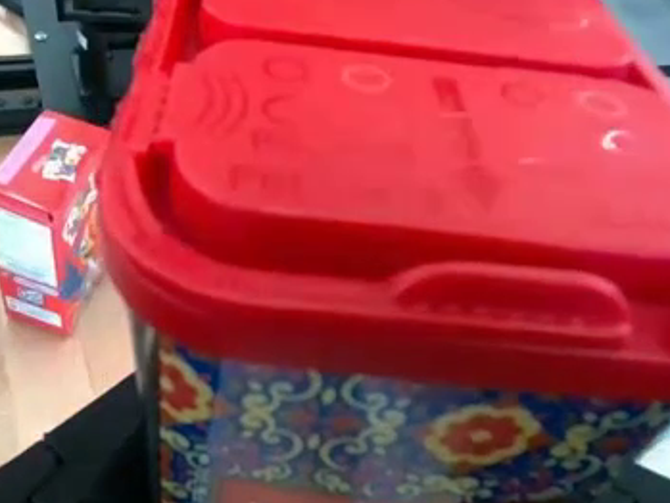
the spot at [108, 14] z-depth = 429 mm
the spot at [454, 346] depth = 40 mm
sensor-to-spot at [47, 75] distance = 481 mm
